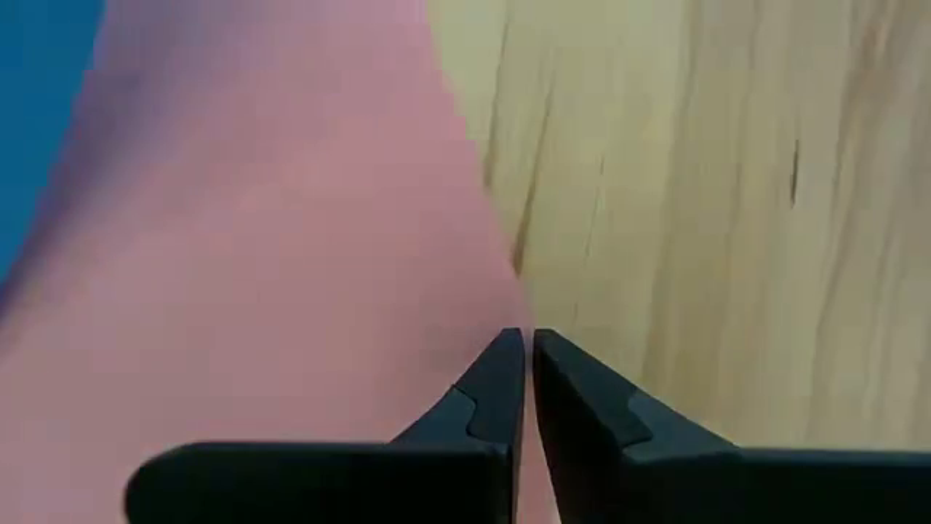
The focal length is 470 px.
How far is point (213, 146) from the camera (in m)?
0.11
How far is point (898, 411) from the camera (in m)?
0.12
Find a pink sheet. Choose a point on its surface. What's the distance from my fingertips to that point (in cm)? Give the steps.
Where the fingertips would meet: pixel (513, 349), depth ≈ 11.0 cm
Pink sheet: pixel (264, 293), depth ≈ 10.7 cm
Ahead = object depth - fingertip depth = 10.7 - 11.0 = -0.3 cm
Right of the fingertips ≈ -5.7 cm
Down from the fingertips ≈ -1.3 cm
Distance = sqrt(ahead^2 + right^2 + down^2) = sqrt((-0.3)^2 + (-5.7)^2 + (-1.3)^2) = 5.9 cm
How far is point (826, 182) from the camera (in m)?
0.12
